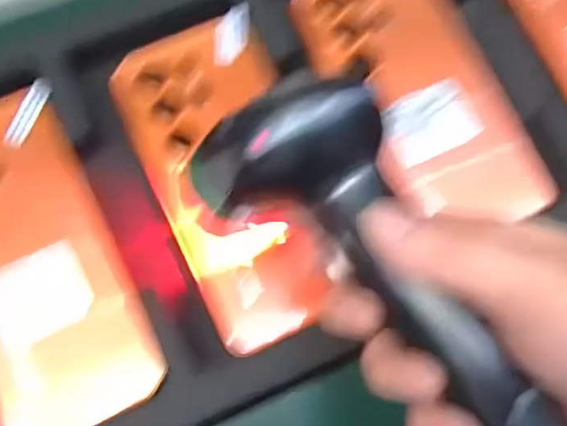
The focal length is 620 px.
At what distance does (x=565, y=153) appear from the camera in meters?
0.340

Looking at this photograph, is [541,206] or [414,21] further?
[414,21]

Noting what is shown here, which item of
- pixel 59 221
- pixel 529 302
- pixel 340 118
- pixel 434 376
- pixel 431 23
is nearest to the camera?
pixel 529 302

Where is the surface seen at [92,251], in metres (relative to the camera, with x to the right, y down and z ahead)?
(-0.096, 0.019, 0.308)

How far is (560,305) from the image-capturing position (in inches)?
6.81

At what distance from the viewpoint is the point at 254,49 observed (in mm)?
348

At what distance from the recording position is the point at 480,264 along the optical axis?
0.182 meters

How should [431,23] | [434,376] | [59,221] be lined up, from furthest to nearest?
[431,23], [59,221], [434,376]

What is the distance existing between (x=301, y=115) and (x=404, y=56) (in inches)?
5.99

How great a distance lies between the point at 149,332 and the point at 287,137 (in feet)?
0.420

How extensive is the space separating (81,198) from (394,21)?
19.7 cm

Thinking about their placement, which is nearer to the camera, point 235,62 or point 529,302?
point 529,302

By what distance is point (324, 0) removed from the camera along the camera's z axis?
355mm

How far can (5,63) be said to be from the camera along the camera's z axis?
37.6 centimetres

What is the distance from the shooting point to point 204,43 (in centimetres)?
34.4

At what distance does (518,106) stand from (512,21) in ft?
0.173

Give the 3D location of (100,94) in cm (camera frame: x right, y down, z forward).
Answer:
(-9.7, -6.2, 32.8)

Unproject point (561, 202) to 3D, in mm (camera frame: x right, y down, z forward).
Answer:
(144, -5, 324)

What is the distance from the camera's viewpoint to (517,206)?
1.053 ft

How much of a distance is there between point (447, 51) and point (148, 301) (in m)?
0.212

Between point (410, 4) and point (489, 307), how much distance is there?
0.229m

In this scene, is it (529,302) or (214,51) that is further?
(214,51)

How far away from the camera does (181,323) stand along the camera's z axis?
29.3cm
